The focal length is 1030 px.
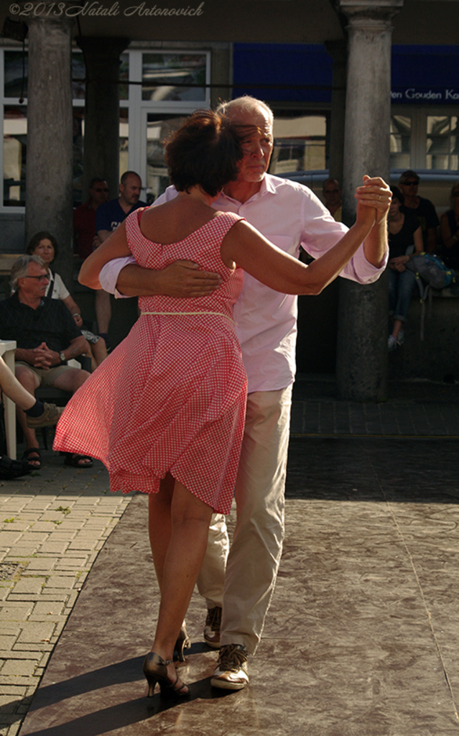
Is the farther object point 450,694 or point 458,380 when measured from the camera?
point 458,380

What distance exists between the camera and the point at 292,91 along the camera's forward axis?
21.6 meters

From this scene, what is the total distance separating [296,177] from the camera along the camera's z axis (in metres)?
17.8

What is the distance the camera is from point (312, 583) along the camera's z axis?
15.1ft

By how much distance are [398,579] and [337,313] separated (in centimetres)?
647

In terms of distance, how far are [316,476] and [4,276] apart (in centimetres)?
432

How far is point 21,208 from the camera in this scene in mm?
21359

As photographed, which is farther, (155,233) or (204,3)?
(204,3)

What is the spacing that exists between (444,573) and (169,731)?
6.60ft

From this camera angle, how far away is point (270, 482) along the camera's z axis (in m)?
3.57

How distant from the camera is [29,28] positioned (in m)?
10.4

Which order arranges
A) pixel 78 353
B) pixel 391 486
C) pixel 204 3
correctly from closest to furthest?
pixel 391 486, pixel 78 353, pixel 204 3

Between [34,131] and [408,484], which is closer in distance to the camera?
[408,484]

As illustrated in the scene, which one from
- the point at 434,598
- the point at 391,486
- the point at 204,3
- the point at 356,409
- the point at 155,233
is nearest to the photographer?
the point at 155,233

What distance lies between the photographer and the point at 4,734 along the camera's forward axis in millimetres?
3145

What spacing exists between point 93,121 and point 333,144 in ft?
11.6

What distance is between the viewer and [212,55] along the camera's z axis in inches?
838

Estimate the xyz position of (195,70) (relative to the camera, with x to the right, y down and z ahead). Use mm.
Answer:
(-726, -6273, 21703)

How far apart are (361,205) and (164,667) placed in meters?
1.60

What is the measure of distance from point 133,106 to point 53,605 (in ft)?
61.7

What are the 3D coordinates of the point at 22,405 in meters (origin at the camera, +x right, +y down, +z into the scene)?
(-1.43, 0.26, 7.13)

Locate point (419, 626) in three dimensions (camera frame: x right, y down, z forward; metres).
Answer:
(0.75, 1.02, 4.08)

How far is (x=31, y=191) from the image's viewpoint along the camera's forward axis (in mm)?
10375
